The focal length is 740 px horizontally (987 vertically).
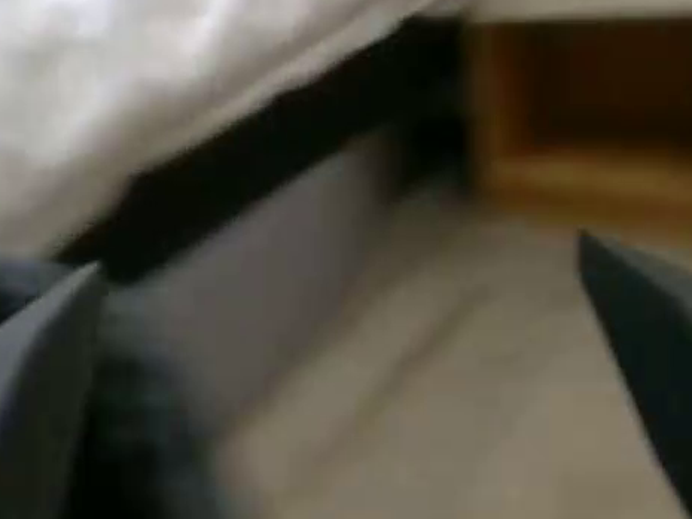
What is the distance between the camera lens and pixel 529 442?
0.875 metres

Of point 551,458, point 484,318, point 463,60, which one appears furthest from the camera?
point 463,60

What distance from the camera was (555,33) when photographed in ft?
4.832

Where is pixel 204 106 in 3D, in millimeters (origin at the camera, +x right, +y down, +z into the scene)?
(-164, -133, 839)

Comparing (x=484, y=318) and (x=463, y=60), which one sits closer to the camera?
(x=484, y=318)

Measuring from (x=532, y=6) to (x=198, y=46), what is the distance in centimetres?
60.6

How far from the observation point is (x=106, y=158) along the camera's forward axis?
0.748 metres

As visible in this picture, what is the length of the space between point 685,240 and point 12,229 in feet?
3.210

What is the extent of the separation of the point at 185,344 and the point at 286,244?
0.705ft

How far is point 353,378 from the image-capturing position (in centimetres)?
102.6

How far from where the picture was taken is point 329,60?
3.361 ft

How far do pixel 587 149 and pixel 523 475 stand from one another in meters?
0.664

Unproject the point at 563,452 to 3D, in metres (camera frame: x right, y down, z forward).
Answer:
(0.241, 0.161, 0.854)

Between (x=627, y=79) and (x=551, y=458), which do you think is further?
(x=627, y=79)

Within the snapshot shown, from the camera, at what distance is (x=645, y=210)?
120.5 cm

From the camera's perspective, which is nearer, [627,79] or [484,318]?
[484,318]

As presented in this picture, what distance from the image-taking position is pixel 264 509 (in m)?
0.850

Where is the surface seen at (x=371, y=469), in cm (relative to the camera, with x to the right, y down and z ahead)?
(2.8, 18.4, 87.9)

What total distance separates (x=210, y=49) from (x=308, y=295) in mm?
375

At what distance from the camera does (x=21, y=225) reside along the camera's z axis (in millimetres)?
688

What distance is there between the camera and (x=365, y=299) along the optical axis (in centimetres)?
119.0

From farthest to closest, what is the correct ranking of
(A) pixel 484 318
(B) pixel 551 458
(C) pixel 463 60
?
(C) pixel 463 60, (A) pixel 484 318, (B) pixel 551 458

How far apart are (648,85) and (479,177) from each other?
0.333 meters
